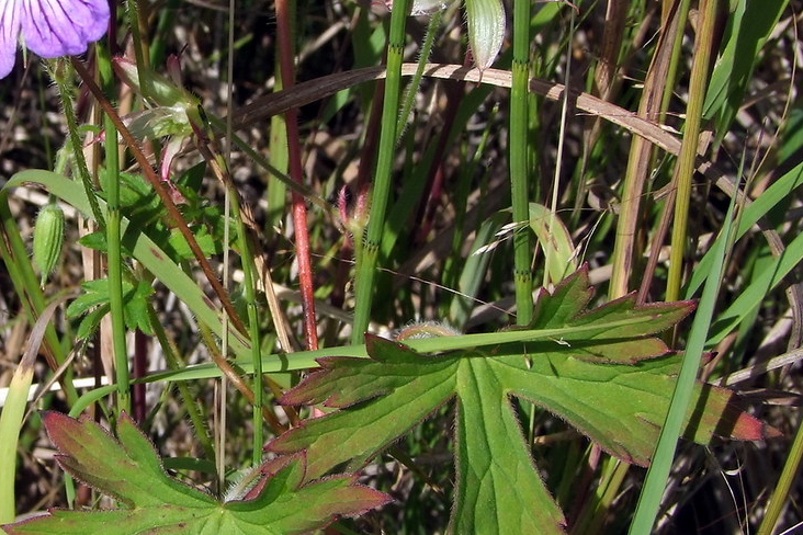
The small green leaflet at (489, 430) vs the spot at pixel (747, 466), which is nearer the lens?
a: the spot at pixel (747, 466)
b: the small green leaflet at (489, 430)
b
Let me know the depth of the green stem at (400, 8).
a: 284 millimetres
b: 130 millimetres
a
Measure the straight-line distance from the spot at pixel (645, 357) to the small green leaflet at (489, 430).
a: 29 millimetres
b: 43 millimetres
a
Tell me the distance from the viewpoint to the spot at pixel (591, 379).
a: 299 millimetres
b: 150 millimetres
a
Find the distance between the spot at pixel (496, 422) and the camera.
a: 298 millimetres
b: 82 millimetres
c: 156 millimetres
a
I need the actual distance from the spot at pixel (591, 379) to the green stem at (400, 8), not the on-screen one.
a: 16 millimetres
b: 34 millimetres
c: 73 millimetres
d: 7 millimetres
c
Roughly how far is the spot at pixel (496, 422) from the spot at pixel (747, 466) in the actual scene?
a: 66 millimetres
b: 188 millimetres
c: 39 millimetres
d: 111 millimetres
d
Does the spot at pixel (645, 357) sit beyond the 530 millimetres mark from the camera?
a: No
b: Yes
a
